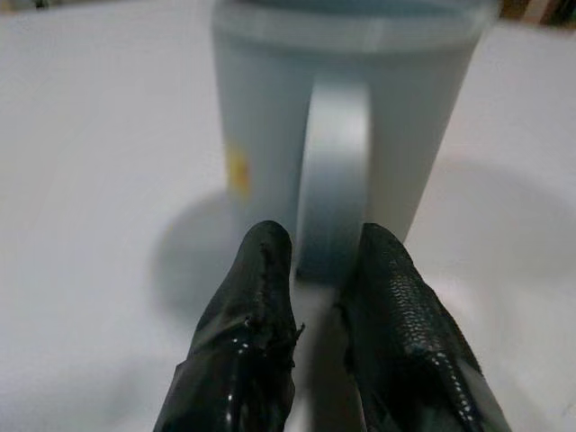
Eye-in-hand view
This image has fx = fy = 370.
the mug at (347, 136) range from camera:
7 centimeters
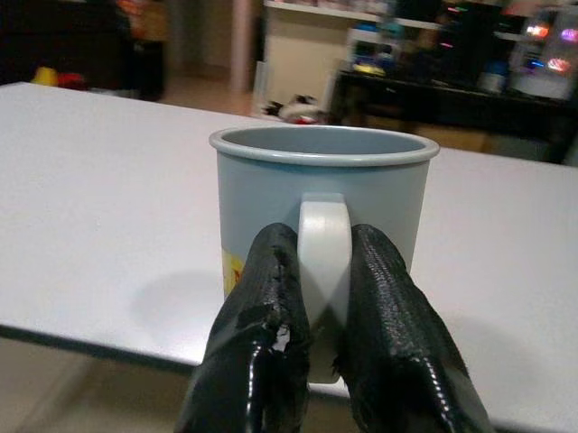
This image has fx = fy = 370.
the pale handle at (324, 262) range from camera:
8 centimeters
